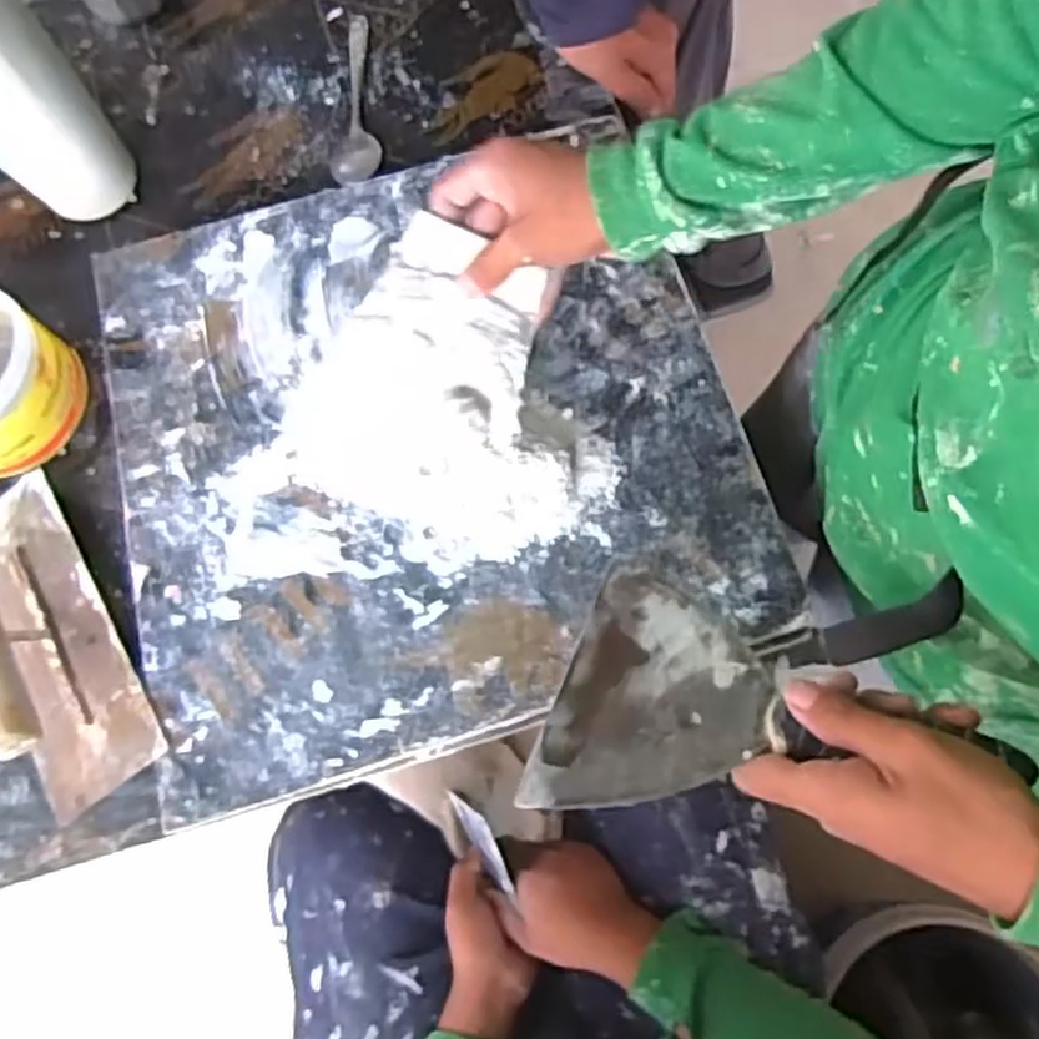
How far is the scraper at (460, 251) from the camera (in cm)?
51.0
